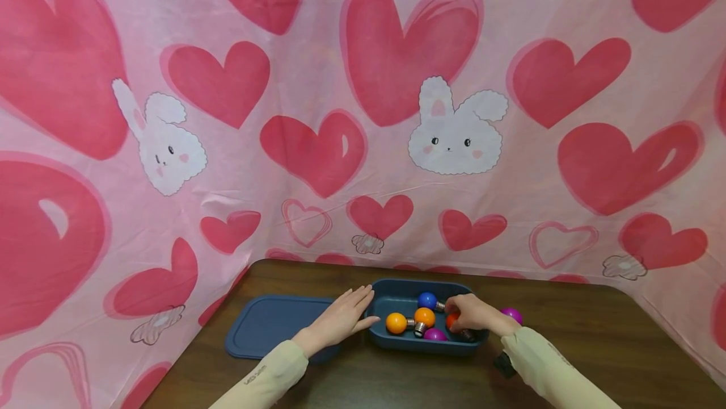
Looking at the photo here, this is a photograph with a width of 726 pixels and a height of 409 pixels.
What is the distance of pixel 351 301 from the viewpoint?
532mm

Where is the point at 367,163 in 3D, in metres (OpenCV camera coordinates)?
(0.007, -0.095, 0.563)

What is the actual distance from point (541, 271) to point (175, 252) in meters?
0.821

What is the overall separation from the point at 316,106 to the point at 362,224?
0.323 m

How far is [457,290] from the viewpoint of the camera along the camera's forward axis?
2.018 feet

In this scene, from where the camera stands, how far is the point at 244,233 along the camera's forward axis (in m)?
0.659

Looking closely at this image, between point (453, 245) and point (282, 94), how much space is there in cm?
53.4

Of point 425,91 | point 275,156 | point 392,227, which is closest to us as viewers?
point 425,91

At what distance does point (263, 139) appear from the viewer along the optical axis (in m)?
0.538

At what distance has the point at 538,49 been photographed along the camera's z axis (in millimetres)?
416

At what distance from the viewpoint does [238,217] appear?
631 millimetres

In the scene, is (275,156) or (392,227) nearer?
(275,156)

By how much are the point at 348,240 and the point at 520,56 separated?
552mm

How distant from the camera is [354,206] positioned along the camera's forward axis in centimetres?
63.5

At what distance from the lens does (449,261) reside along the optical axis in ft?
2.266

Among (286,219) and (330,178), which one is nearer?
(330,178)

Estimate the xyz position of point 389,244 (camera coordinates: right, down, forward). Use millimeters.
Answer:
(66, 119, 688)

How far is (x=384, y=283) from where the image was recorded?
0.665m

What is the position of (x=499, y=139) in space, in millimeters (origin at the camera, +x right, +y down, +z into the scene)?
(254, -132, 493)

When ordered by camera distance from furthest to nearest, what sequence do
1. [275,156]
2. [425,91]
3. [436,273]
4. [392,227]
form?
[436,273]
[392,227]
[275,156]
[425,91]

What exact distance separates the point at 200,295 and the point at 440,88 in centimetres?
64.0

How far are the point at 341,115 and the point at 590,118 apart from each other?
0.457 metres

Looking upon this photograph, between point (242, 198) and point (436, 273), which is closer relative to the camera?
point (242, 198)
